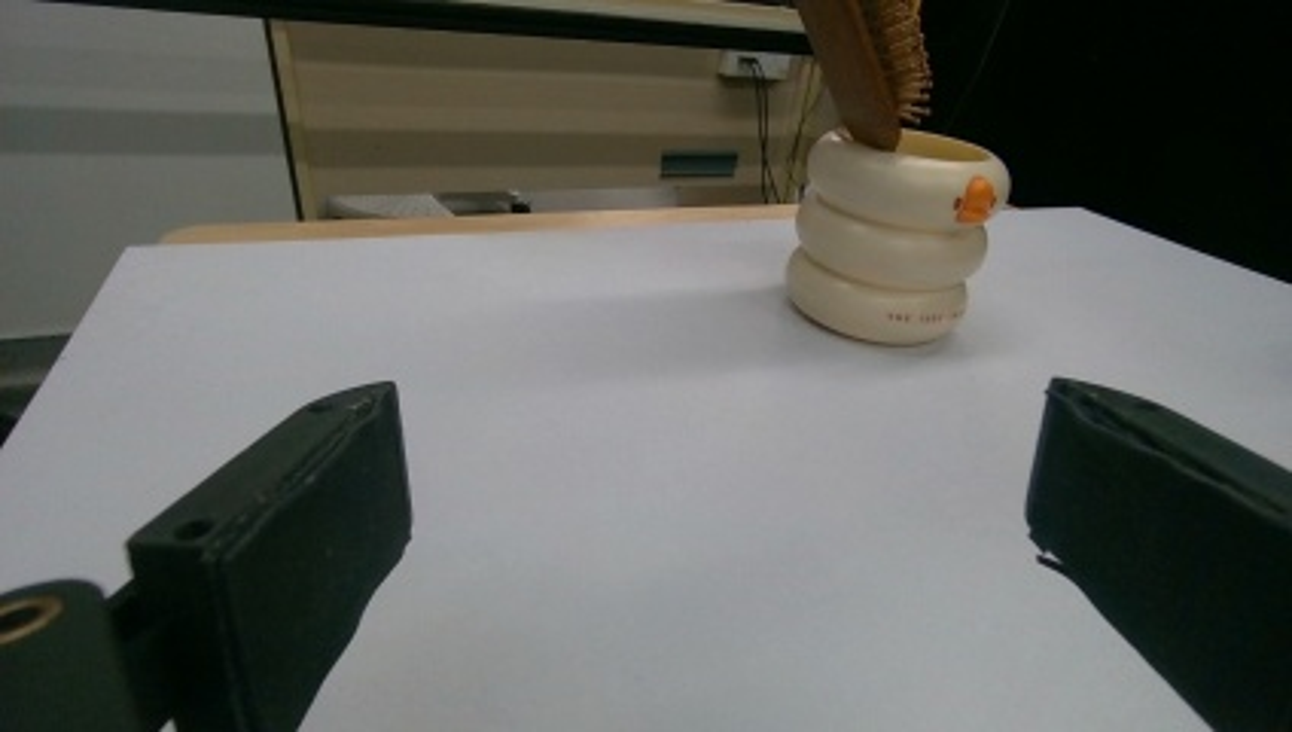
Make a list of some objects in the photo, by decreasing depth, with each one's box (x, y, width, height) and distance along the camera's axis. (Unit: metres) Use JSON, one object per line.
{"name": "white power outlet", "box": [719, 52, 73, 27], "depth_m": 1.525}
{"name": "cream ribbed cup", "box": [786, 131, 223, 214], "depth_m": 0.327}
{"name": "wooden hair brush", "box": [798, 0, 134, 149], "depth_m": 0.288}

